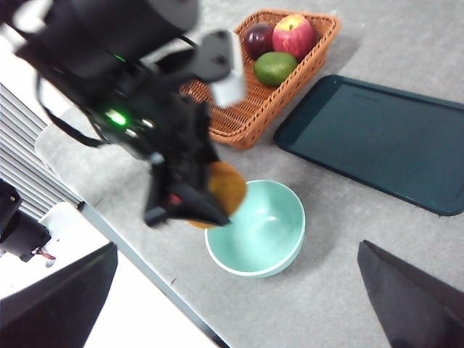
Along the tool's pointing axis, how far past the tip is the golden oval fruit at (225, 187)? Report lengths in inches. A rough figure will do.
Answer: 7
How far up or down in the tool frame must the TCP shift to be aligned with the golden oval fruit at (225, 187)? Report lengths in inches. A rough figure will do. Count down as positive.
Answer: +2
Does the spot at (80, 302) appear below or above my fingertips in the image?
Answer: Below.
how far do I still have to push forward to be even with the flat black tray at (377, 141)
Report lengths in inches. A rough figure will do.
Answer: 13
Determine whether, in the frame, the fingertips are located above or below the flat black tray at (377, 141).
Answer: Below.
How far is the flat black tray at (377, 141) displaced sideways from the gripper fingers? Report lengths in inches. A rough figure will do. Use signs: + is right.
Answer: +7
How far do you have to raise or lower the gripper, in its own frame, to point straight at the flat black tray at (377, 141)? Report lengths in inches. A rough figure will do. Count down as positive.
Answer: +2
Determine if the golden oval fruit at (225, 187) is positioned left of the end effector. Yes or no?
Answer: Yes.
